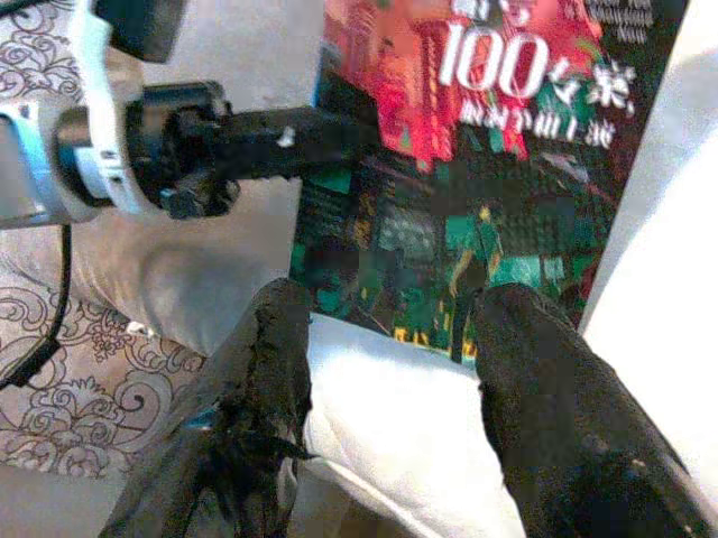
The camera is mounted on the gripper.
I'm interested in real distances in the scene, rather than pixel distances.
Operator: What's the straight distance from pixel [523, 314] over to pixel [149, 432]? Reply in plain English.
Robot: Roughly 41.5cm in a straight line.
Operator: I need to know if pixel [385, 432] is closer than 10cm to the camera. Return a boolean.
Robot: false
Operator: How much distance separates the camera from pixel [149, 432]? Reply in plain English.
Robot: I'd say 40.4cm.
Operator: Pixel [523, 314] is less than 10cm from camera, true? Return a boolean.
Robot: true
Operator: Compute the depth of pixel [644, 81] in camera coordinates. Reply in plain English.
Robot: I'd say 16.8cm.
